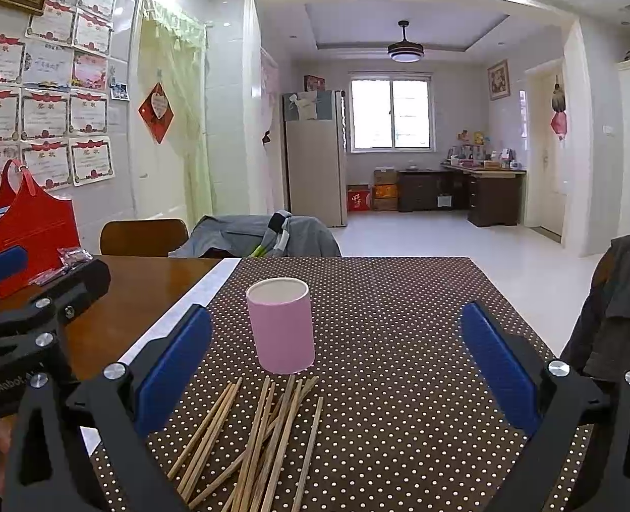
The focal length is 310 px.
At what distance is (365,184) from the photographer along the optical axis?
397.0cm

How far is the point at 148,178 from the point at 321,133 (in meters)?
2.11

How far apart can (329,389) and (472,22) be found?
3329 mm

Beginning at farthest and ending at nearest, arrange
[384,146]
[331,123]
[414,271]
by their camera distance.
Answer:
[384,146] > [331,123] > [414,271]

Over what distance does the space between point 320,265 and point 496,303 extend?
1.290 feet

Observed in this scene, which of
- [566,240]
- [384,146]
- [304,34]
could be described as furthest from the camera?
[384,146]

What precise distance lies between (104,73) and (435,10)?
268.2 centimetres

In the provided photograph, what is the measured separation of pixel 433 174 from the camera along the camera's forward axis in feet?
12.19

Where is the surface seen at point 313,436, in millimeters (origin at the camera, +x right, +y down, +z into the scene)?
(-4, 181, 277)

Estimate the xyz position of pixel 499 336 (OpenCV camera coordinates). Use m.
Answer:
(0.049, 0.023, 0.073)

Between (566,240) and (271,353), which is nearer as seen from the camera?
(271,353)

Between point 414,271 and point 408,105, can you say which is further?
point 408,105

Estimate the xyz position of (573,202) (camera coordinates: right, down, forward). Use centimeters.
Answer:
(218.5, -38.9, 196.8)

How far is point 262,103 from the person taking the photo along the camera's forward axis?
7.418ft

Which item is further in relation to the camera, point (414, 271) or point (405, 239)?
point (405, 239)

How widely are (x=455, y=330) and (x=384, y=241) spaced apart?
2.49 metres

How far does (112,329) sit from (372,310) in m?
0.45

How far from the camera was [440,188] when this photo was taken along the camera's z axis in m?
3.77

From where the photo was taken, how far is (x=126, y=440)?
4.4cm

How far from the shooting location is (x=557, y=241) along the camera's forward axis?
2.50 m

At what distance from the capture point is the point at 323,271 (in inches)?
26.86

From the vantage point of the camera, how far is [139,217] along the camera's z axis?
1532mm

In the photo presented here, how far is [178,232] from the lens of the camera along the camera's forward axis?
971 mm
